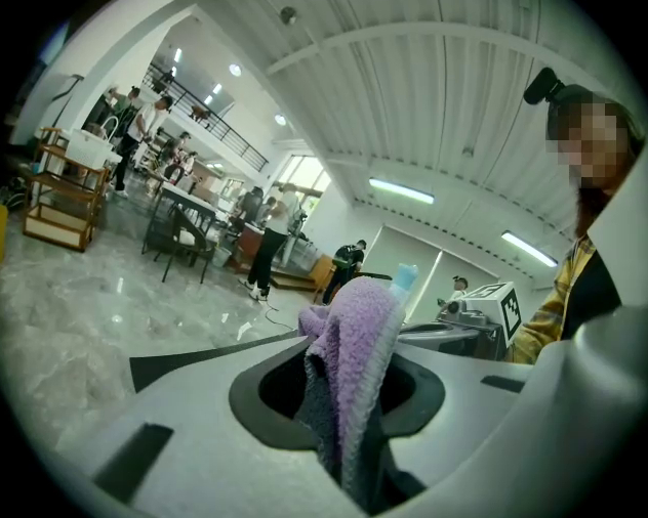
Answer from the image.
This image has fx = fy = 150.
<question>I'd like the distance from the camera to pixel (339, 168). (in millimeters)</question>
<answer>3292 millimeters</answer>
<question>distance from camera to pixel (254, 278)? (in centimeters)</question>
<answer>207.9 centimeters</answer>
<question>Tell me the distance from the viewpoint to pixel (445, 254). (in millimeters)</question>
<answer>3348 millimeters</answer>
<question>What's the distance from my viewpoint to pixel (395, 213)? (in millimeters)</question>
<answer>3936 millimeters</answer>
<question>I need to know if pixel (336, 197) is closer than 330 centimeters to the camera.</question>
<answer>no</answer>
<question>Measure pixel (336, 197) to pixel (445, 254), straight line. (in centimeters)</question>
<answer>356.7 centimeters</answer>
